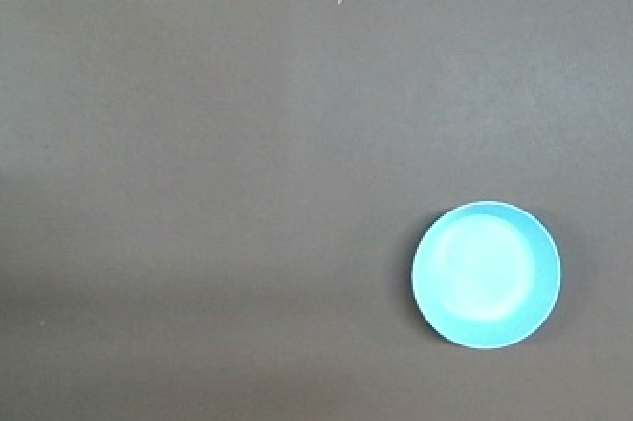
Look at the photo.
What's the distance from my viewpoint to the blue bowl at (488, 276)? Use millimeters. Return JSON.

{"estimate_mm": 635}

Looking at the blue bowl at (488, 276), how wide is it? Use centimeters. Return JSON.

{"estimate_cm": 12.4}

